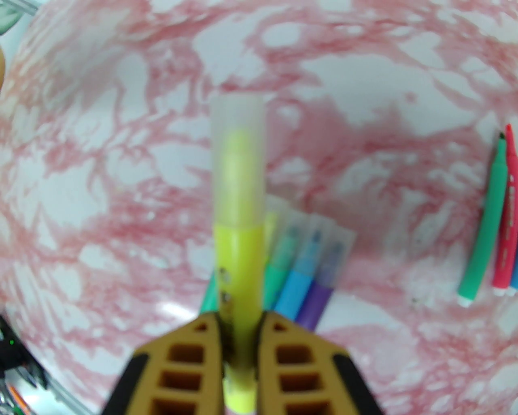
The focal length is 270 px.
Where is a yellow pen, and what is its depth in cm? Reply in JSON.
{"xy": [236, 114], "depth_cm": 6.6}
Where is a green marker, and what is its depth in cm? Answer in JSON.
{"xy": [285, 251], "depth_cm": 15.5}
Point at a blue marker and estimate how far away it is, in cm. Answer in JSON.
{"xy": [294, 293], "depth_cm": 15.0}
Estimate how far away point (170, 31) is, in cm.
20.5
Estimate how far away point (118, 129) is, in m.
0.21
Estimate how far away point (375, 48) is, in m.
0.15
